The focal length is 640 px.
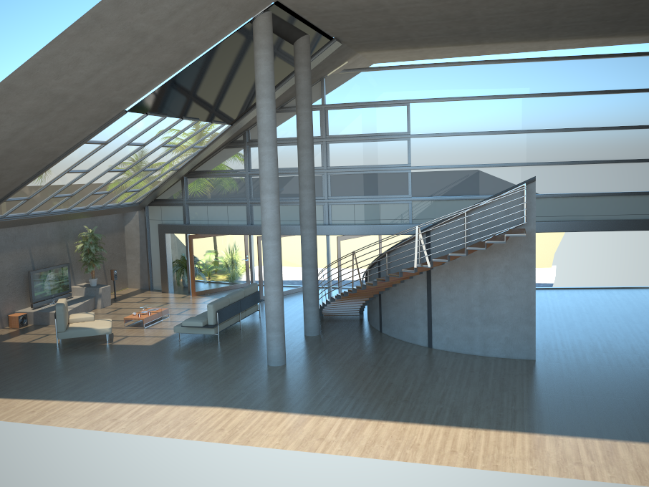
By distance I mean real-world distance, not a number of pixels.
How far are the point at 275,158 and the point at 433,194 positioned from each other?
685 cm

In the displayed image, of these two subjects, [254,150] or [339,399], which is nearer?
[339,399]

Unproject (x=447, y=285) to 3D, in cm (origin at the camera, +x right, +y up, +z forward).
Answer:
(256, -87, 1324)

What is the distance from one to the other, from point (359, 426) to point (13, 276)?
11825mm

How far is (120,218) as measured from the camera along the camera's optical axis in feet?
71.5

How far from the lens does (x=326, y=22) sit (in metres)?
13.9

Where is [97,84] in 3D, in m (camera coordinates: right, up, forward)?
(-4.07, 2.85, 11.40)

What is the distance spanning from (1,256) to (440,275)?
11485mm

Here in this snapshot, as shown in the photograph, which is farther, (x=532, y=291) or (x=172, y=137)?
(x=172, y=137)

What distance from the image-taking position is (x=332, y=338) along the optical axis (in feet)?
48.4

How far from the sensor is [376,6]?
41.4 feet

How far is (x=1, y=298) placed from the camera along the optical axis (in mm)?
16823

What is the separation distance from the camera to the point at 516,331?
1265 cm

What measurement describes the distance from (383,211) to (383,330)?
443cm

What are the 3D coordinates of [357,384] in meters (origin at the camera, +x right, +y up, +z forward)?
(0.60, -2.56, 11.56)

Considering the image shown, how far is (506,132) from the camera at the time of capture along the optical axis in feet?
57.0

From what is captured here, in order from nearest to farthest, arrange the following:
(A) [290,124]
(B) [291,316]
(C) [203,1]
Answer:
(C) [203,1] → (B) [291,316] → (A) [290,124]

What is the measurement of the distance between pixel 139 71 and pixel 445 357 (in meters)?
8.17

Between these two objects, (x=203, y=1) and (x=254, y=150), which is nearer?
(x=203, y=1)

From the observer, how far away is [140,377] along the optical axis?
12407 millimetres

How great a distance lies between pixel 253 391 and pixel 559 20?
1065 cm

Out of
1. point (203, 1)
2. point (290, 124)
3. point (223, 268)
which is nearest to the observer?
point (203, 1)

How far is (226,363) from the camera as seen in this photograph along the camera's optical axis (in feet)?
43.1
